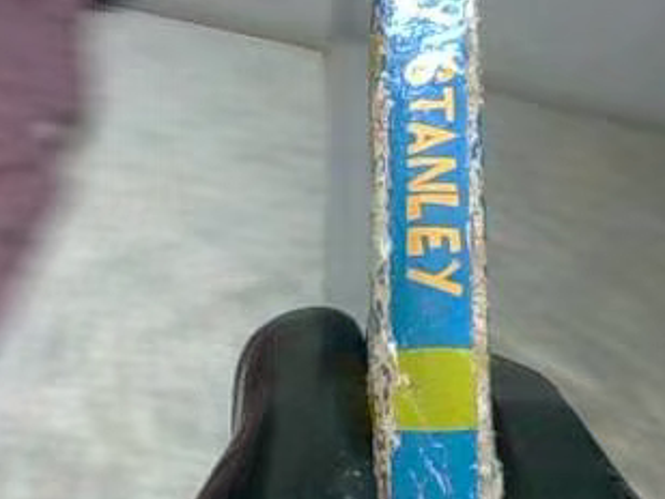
Question: Estimate depth: the spot at pixel (560, 241).
A: 580 mm
B: 1002 mm
Answer: B

Question: Looking at this photo, is the spot at pixel (429, 291) farther from the camera than the spot at pixel (599, 261)?
A: Yes
B: No
Answer: B

Question: Farther one, the spot at pixel (171, 257) or the spot at pixel (552, 437)?
A: the spot at pixel (552, 437)
B: the spot at pixel (171, 257)
Answer: B

Question: Say the depth of the spot at pixel (280, 347).
A: 83 mm
B: 9 mm
C: 39 mm
D: 19 mm
Answer: A

Question: Straight-line distance, the spot at pixel (429, 291) to the spot at pixel (171, 257)?
A: 717 mm
B: 1061 mm
Answer: A

Question: how far away is the spot at pixel (280, 347) from the spot at pixel (599, 261)
A: 952 mm
B: 575 mm
Answer: A

Question: What's the straight distance from the spot at pixel (493, 469) over to the spot at pixel (560, 241)?
A: 473 mm
B: 967 mm
Answer: B

